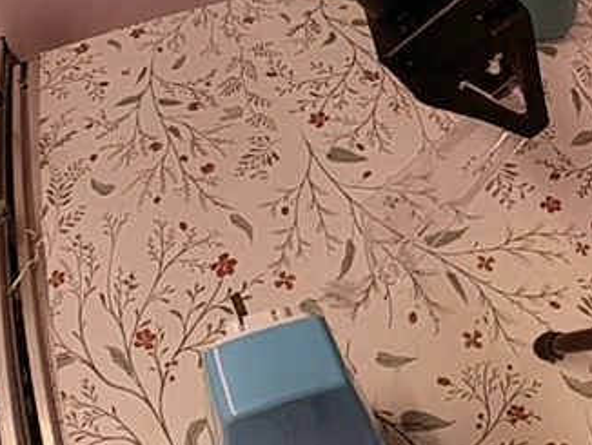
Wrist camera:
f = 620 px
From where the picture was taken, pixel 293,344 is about 17.7 centimeters away.
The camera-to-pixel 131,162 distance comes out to 51.3 centimeters.
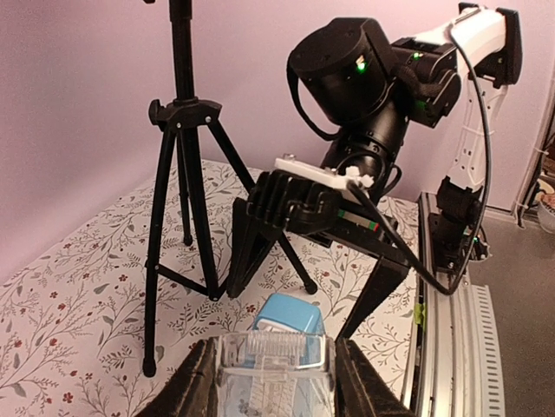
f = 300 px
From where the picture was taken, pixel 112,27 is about 54.7 centimeters away.
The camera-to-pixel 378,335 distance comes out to 37.8 centimeters.
